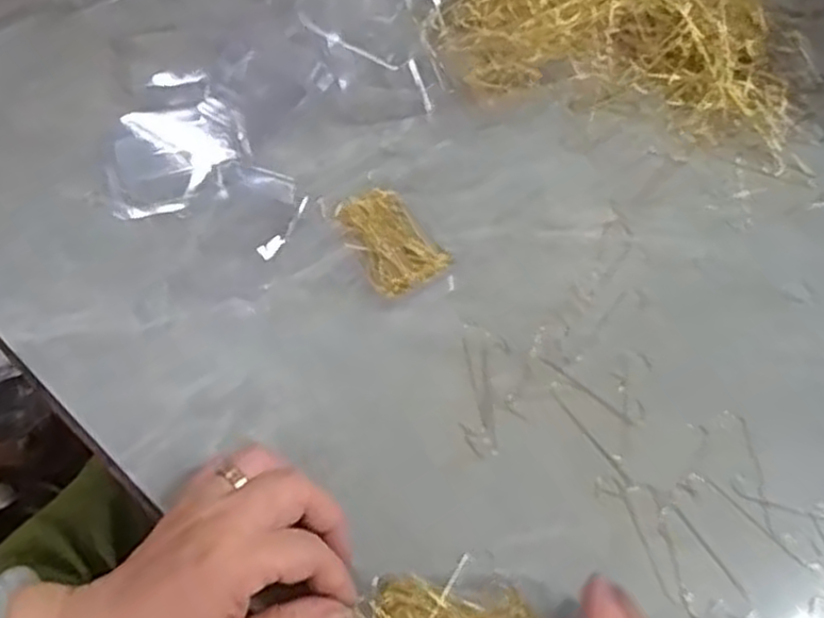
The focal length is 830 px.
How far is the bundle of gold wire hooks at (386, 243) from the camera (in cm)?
47.5
